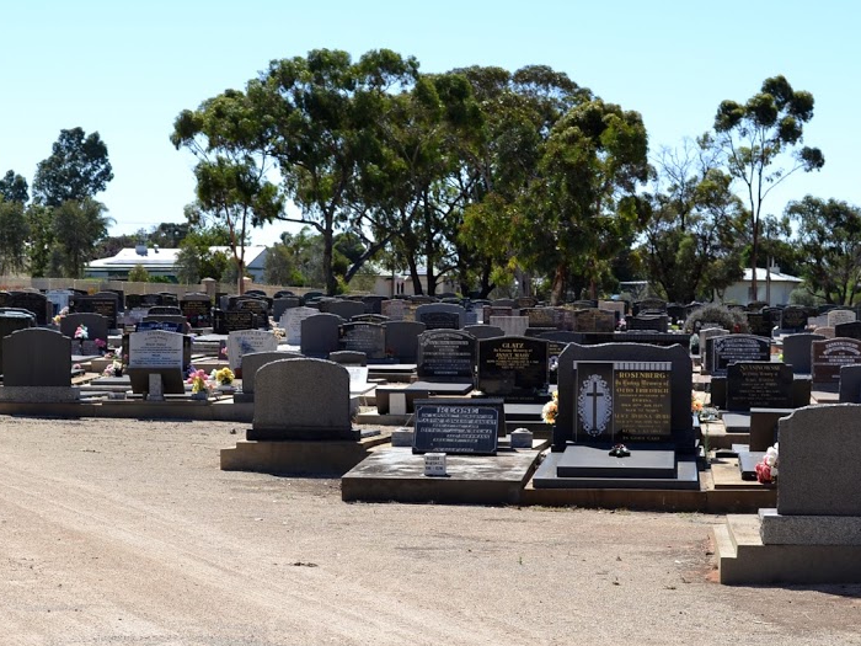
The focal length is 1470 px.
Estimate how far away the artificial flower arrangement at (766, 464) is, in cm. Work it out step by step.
Edges: (770, 446), (770, 483)
Real span ~ 33.4 cm
Apparent span = 483 - 446 = 37 px
Depth = focal length * real span / apparent span = 1470 * 33.4 / 37 = 1327.0 cm
